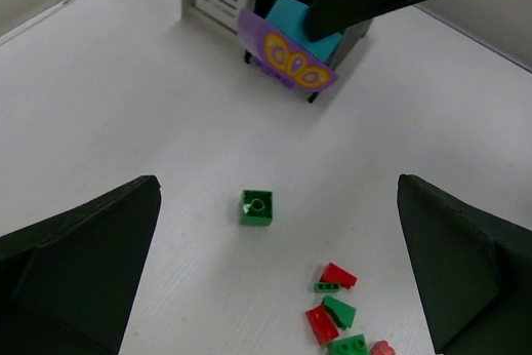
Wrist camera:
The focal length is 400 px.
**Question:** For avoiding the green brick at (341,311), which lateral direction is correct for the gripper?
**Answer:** left

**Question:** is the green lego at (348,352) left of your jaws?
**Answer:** no

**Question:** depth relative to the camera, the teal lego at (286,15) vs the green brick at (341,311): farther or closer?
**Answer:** closer

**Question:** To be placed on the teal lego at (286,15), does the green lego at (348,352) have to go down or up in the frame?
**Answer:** up

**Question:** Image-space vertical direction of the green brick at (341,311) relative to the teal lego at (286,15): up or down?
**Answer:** down

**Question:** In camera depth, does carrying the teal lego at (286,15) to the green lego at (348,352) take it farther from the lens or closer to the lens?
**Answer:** farther

